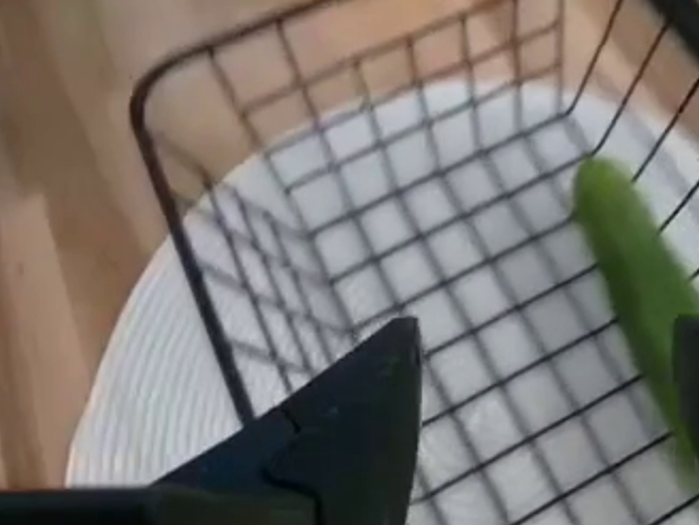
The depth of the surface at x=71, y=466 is 346 millimetres.
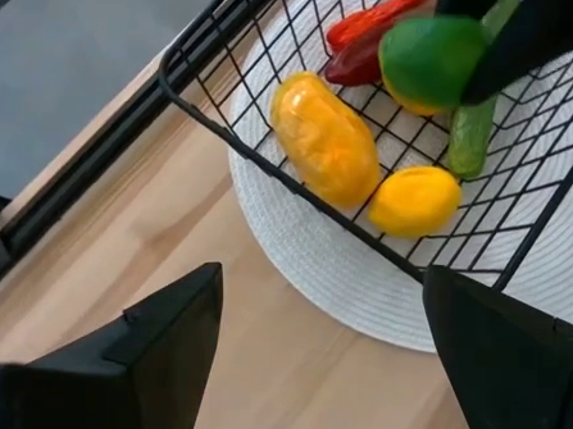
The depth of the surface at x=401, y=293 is 323 millimetres.
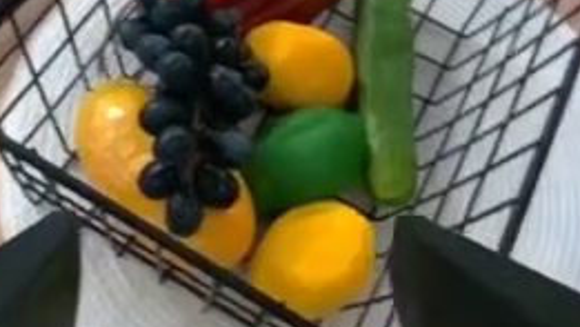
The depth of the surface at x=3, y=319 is 69 millimetres.
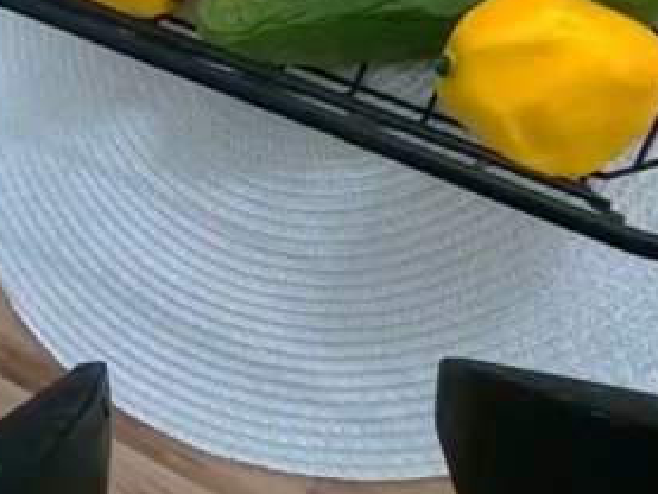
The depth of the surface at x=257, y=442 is 294 millimetres.
